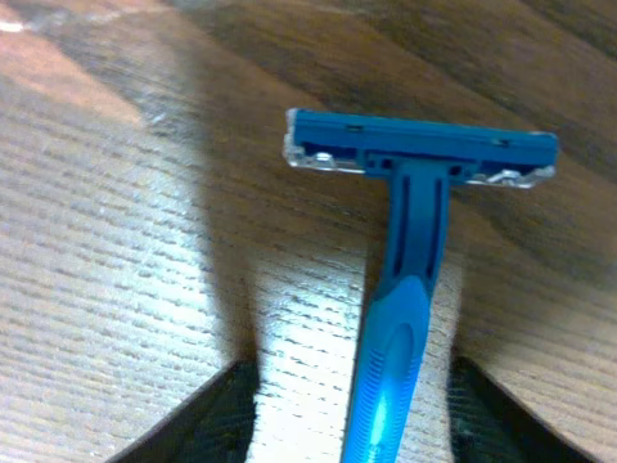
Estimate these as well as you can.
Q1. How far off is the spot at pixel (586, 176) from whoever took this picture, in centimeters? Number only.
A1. 7

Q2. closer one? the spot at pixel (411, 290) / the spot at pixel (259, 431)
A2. spot at pixel (411, 290)

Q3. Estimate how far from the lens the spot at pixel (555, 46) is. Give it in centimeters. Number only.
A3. 6

